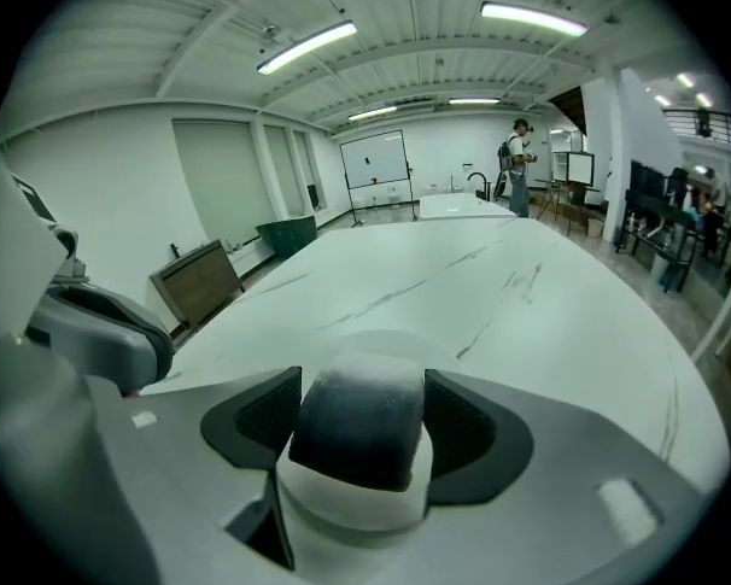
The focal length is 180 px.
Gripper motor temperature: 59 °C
**What depth would a depth sensor at the camera report for the point at (x=386, y=339)? (in millimeters) No need to be exact. Don't use digits.**
one hundred ninety-eight millimetres

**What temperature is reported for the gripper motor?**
The gripper motor temperature is reported as 59 °C.

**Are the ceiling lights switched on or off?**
The ceiling lights are switched on.

**Is the point at (x=504, y=136) less than 2100 millimetres away from where the picture was taken?**
no

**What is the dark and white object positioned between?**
The two black gripper fingers.

**What's the depth to the point at (x=199, y=280)? (in millimeters) No need to be exact. Don't use digits.**
one thousand five hundred thirty-three millimetres

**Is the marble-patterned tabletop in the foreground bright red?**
No, it is white with dark veins.

**Please give distance of the green bin at (x=282, y=235) from the point at (x=386, y=339). (in millimeters) No need to be exact. Don't use digits.**
three thousand fifty-one millimetres

